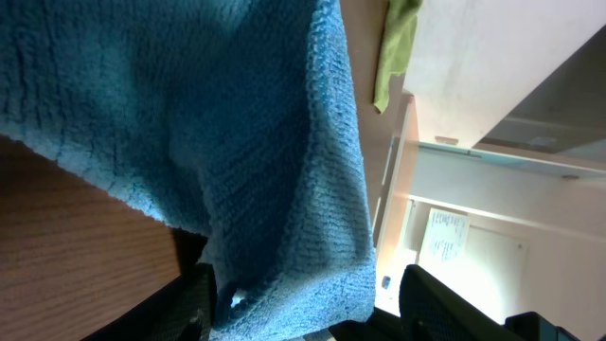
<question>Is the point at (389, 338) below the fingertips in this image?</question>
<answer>Yes.</answer>
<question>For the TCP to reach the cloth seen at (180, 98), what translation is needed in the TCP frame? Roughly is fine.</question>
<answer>Left by 5 centimetres / up by 4 centimetres / forward by 5 centimetres.</answer>
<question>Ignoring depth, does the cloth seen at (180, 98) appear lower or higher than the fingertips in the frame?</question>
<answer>Higher.</answer>
